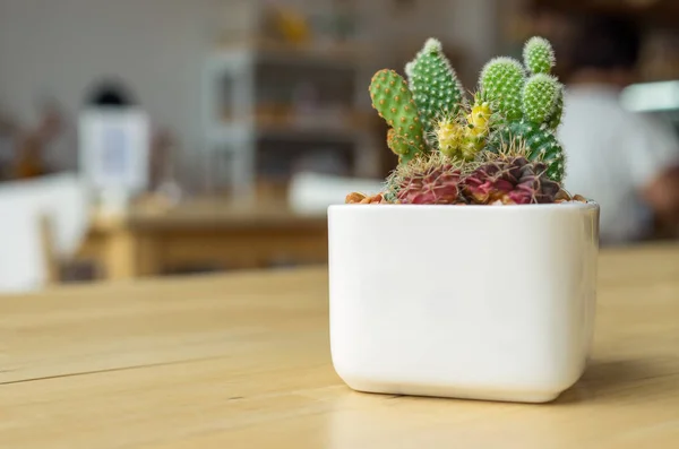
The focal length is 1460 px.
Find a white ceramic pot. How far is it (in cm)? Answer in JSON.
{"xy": [462, 298], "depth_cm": 49.6}
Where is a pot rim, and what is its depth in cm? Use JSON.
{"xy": [469, 207], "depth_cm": 49.2}
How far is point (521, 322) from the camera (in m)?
0.494
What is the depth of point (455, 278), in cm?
49.6
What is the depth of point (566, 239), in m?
0.495
